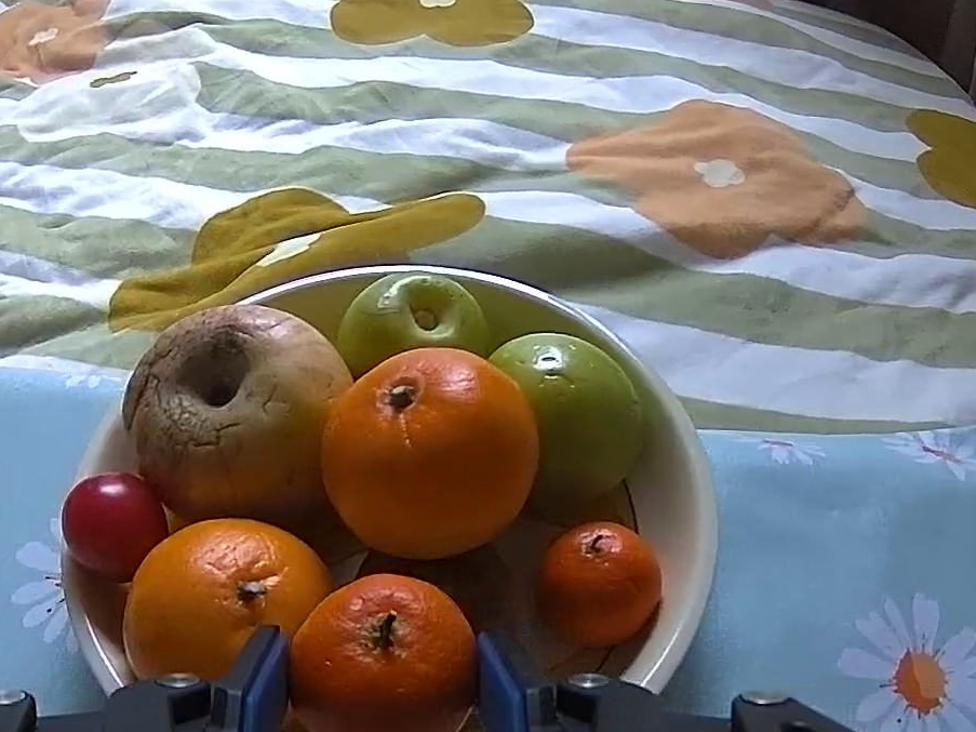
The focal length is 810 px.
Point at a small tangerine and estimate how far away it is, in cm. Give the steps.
Pixel: (600, 581)
Edges: (598, 521), (598, 649)
Size in pixels = 649 − 521 = 128 px
Actual size ≈ 3.6 cm
Distance from the camera = focal length × actual size ÷ size in pixels = 810 × 3.6 ÷ 128 = 22.8 cm
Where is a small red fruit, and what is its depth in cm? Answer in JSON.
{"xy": [111, 522], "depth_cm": 22.1}
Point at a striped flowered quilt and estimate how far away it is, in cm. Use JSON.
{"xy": [475, 147], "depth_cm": 72.5}
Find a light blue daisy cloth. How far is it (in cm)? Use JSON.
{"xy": [927, 569], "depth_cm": 23.8}
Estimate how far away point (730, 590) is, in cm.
24.4
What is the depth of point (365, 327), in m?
0.254
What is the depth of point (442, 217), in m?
0.620
